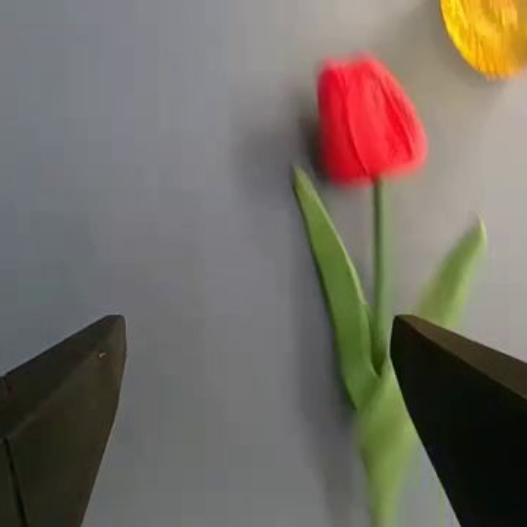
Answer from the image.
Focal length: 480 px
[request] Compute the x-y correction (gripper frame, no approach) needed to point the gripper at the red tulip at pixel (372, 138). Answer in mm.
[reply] The gripper should go 39 millimeters right and 37 millimeters up.
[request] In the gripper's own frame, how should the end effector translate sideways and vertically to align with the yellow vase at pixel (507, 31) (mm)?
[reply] Go 120 millimeters right and 77 millimeters up.
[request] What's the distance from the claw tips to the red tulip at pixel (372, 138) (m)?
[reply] Something like 0.088 meters.
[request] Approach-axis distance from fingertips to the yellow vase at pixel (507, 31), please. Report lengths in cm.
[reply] That'd be 14.6 centimeters.
